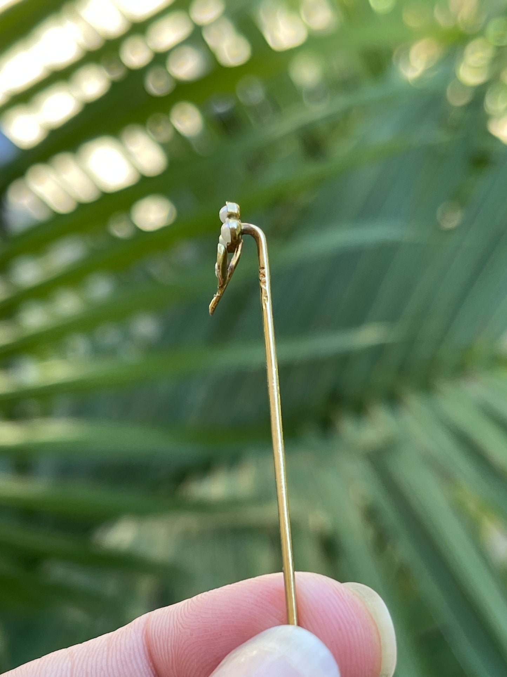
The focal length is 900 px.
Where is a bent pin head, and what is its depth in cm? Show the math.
Pixel: (227, 248)
Edges: (212, 313), (234, 202)
Size in pixels = √((234 − 212)² + (313 − 202)²) = 113 px
Physical size ≈ 1.2 cm
Depth = focal length × physical size / size in pixels = 900 × 1.2 / 113 = 9.6 cm
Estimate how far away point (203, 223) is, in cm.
14.1
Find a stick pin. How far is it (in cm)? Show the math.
Pixel: (274, 389)
Edges: (233, 202), (294, 622)
Size in pixels = √((294 − 233)² + (622 − 202)²) = 424 px
Physical size ≈ 4.6 cm
Depth = focal length × physical size / size in pixels = 900 × 4.6 / 424 = 9.8 cm
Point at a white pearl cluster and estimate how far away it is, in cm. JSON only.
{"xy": [230, 224], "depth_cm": 9.7}
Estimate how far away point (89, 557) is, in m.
0.139
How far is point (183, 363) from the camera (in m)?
0.141
